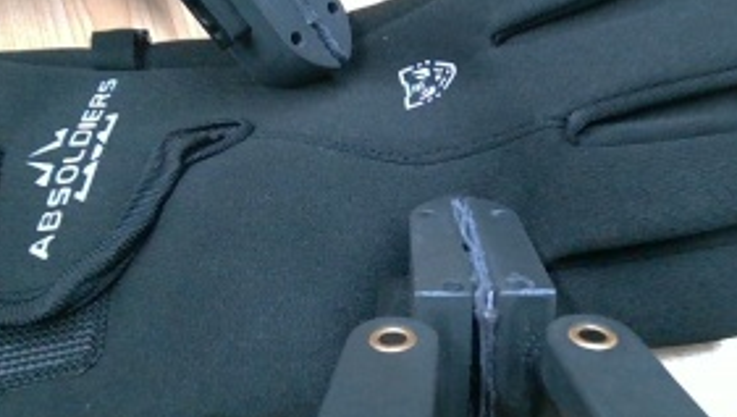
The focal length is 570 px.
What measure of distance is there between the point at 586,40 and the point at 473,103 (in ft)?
0.149

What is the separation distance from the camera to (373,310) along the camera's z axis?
0.098 metres

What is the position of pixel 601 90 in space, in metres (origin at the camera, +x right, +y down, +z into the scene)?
(0.061, -0.031, 0.143)

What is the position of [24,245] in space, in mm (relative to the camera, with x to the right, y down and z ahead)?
(-75, 8, 130)

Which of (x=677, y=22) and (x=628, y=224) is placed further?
(x=677, y=22)

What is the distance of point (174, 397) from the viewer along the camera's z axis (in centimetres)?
9.5

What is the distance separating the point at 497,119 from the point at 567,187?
0.025m

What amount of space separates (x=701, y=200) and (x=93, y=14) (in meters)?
0.182

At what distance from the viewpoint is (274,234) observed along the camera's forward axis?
10.7cm

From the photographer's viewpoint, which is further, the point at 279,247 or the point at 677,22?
the point at 677,22

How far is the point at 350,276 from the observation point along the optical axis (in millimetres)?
101

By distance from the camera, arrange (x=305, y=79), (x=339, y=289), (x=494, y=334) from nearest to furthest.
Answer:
(x=494, y=334), (x=339, y=289), (x=305, y=79)

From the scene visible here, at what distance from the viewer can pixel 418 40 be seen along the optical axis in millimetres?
147

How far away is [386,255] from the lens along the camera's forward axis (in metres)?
0.103

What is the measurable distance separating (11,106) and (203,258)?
0.281 ft

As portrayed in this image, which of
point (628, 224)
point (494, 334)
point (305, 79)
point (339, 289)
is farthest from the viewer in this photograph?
point (305, 79)

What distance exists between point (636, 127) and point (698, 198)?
0.024 m

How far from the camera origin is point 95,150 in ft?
0.450

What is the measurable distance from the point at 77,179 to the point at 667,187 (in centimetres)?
13.8

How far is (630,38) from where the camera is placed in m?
0.154

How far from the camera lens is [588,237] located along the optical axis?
0.403 ft

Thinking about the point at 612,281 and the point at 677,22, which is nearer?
the point at 612,281

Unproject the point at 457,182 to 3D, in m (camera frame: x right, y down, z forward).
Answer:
(0.019, -0.005, 0.118)
